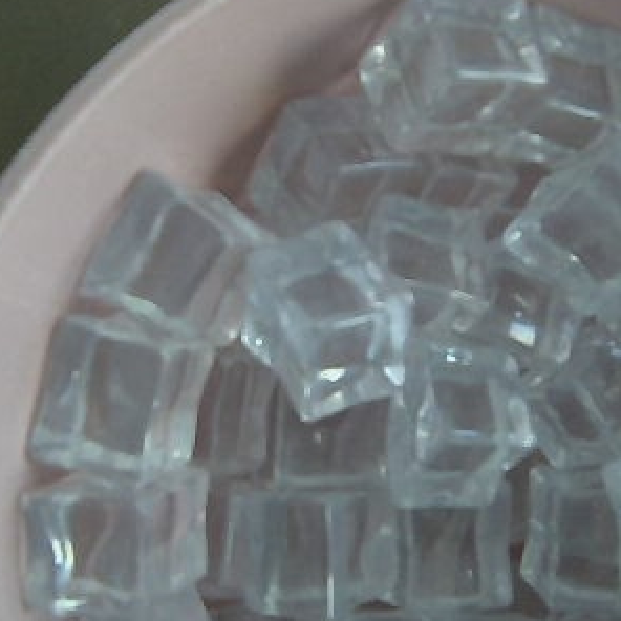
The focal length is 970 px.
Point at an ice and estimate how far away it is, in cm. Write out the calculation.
Position in the image: (330, 315)
Edge pixels: (300, 236), (355, 403)
Span in pixels = sqrt((355 - 300)^2 + (403 - 236)^2) = 176 px
True span ≈ 3.0 cm
Depth = focal length * true span / span in pixels = 970 * 3.0 / 176 = 16.5 cm
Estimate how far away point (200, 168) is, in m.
0.165
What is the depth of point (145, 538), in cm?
16.1
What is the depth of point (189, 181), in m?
0.164
